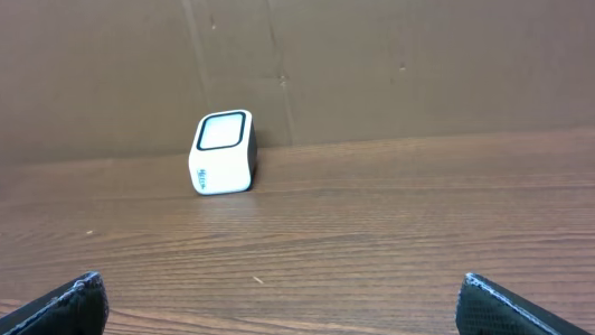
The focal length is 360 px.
(1) Find the distance between the spot at (452, 261) and the spot at (103, 202). Answer in centimetres.
Solution: about 51.6 cm
(2) In this picture, how far from the camera is the spot at (389, 259)? Answer in centimetres.
Solution: about 36.8 cm
(3) Taking the spot at (586, 252) as the reference, how far behind it is the spot at (557, 123) in depth? Answer in centimetres.
Solution: about 22.2 cm
(4) Which is the closer of the two, the spot at (452, 261) or the spot at (275, 85)?
Solution: the spot at (452, 261)
(5) Tell me the distance from the viewpoint to the spot at (271, 158). Answer in centimetres.
Solution: about 62.7 cm
(6) What depth does the camera see the spot at (103, 202) at? Answer in centimetres.
Solution: about 57.6 cm
(7) how far is it the spot at (557, 123) to the spot at (275, 85)
Answer in centimetres.
Solution: about 44.2 cm
